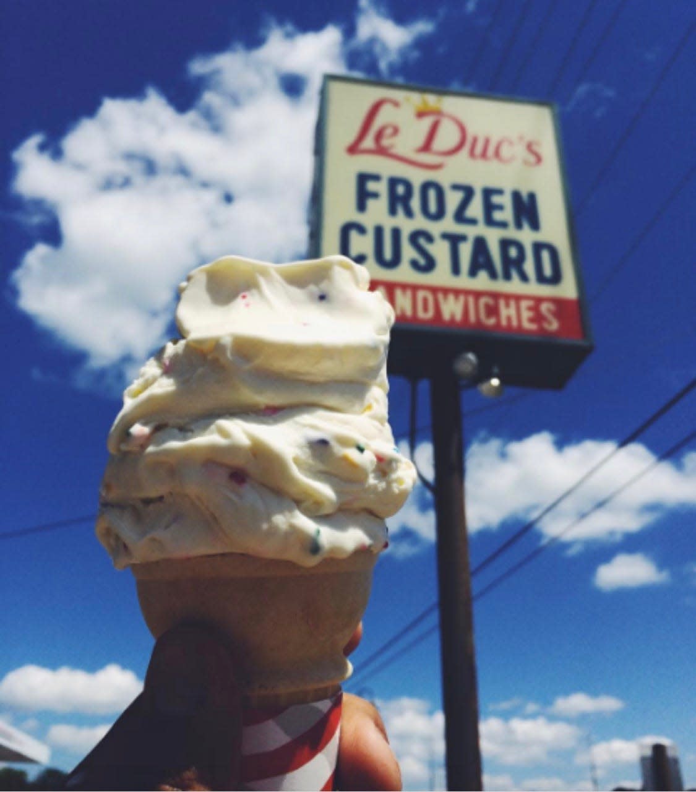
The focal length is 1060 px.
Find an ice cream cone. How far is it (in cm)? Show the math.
Position in the image: (266, 615)
Edge pixels: (136, 580), (350, 637)
Span in the image = sqrt((350 - 136)^2 + (637 - 580)^2) = 221 px
Actual span ≈ 5.4 cm
Depth = focal length * actual span / span in the image = 1060 * 5.4 / 221 = 25.9 cm
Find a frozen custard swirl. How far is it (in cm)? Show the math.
Position in the image: (258, 423)
Edge pixels: (125, 565), (365, 271)
Span in the image = sqrt((365 - 125)^2 + (565 - 271)^2) = 380 px
Actual span ≈ 9.4 cm
Depth = focal length * actual span / span in the image = 1060 * 9.4 / 380 = 26.2 cm
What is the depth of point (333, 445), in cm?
25.7
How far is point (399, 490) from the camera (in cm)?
26.5
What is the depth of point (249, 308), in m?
0.271
